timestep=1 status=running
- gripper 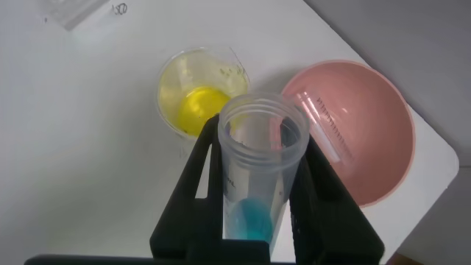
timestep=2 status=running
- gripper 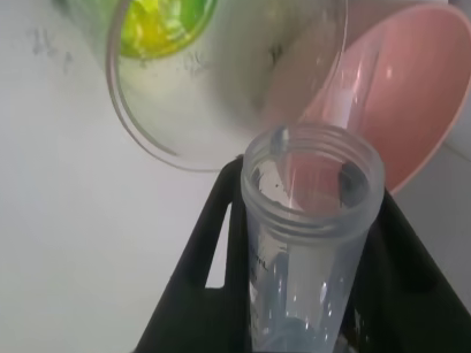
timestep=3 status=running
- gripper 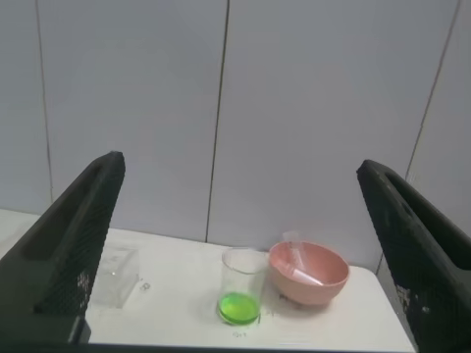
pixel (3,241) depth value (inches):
26
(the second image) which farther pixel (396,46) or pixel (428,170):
pixel (428,170)
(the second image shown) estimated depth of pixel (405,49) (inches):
10
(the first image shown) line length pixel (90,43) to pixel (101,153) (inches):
6
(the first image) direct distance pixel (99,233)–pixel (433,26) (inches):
16
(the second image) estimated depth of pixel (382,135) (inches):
12
